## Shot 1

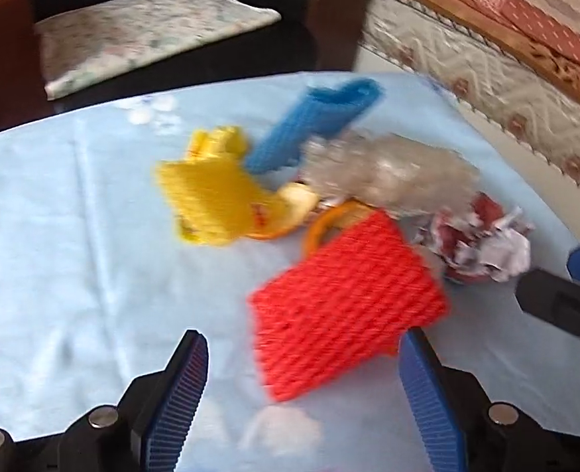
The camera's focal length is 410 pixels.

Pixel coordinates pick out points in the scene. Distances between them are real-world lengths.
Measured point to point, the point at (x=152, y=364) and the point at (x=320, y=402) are 8.9 cm apart.
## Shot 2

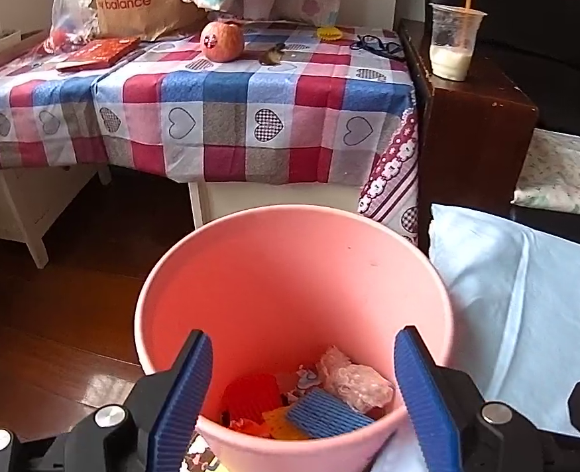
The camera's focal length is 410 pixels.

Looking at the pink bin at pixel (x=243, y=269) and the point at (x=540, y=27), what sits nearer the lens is the pink bin at pixel (x=243, y=269).
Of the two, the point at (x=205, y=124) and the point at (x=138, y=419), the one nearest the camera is the point at (x=138, y=419).
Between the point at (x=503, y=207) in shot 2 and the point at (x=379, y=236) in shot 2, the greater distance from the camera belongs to the point at (x=503, y=207) in shot 2.
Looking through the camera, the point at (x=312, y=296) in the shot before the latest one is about 19.2 cm away.
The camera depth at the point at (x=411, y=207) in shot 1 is 22.9 cm.
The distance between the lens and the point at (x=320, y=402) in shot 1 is 19.6 cm.
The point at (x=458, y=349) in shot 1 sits 22.2 cm from the camera.
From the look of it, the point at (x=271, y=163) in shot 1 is 24.5 cm from the camera.
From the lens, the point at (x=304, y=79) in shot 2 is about 62.2 cm away.
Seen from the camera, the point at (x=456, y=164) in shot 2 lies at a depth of 61.4 cm.
